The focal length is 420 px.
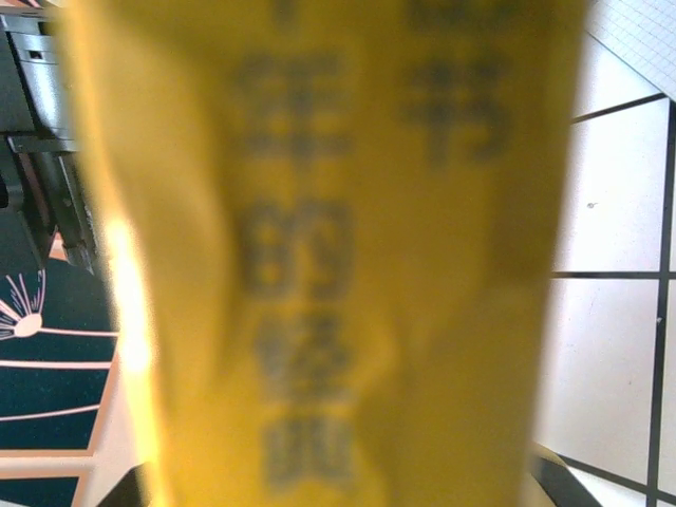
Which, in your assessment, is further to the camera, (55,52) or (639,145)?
(639,145)

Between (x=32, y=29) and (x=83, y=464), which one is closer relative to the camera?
(x=32, y=29)

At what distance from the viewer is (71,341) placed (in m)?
0.698

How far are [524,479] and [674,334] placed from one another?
0.190 m

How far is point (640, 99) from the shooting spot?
231 mm

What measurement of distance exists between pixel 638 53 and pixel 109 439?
34.23 inches

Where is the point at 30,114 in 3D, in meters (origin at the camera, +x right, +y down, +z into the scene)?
(-0.140, -0.065, 0.188)

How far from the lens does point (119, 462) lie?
2.408 ft

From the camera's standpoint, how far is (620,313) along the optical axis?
0.213 m

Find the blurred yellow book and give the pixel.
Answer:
(338,265)

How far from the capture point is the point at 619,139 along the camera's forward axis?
0.772ft

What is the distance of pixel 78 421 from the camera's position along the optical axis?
2.298 ft

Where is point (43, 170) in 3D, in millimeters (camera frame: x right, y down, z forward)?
(-145, -43, 204)

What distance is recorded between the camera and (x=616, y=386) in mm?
207

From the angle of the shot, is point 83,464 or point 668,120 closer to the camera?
point 668,120

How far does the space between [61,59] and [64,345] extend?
2.162 ft

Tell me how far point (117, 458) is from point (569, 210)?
81.3 centimetres

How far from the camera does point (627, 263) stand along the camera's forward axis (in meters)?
0.216
